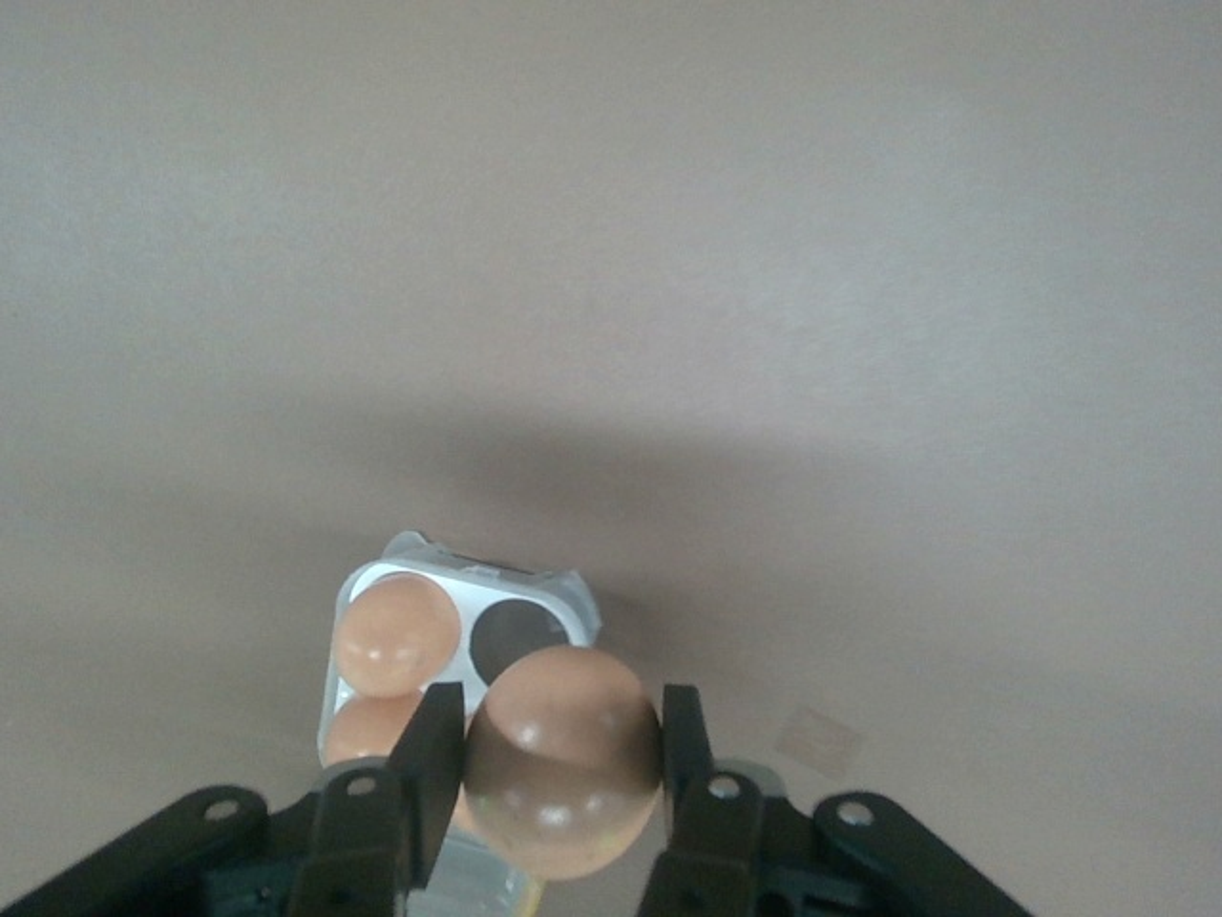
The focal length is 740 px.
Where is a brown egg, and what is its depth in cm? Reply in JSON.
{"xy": [566, 761], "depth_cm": 14.3}
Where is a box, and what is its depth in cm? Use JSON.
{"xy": [459, 568], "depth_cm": 29.4}
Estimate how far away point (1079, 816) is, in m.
0.290
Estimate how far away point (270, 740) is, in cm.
34.2
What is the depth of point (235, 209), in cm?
31.9
